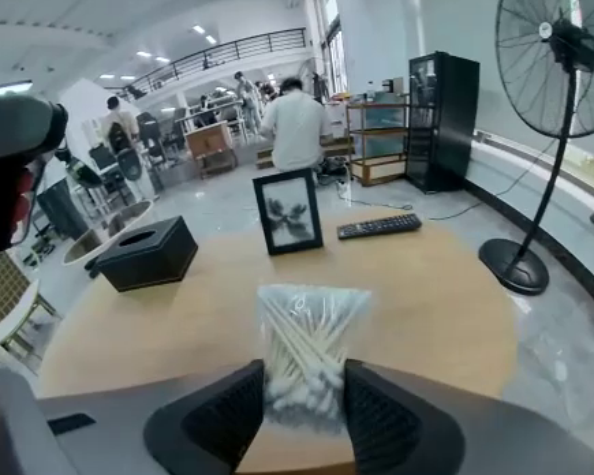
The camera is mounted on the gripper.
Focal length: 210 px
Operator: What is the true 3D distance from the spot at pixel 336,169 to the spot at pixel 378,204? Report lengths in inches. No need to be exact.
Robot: 34 inches
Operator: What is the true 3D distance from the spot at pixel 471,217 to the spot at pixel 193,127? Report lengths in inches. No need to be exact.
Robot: 173 inches
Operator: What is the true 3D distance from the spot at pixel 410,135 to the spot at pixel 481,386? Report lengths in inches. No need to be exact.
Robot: 76 inches
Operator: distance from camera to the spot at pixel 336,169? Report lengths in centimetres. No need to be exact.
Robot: 218 centimetres
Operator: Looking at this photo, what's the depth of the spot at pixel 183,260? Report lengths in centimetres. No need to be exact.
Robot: 44 centimetres
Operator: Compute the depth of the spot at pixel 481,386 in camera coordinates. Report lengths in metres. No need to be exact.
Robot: 0.14 metres
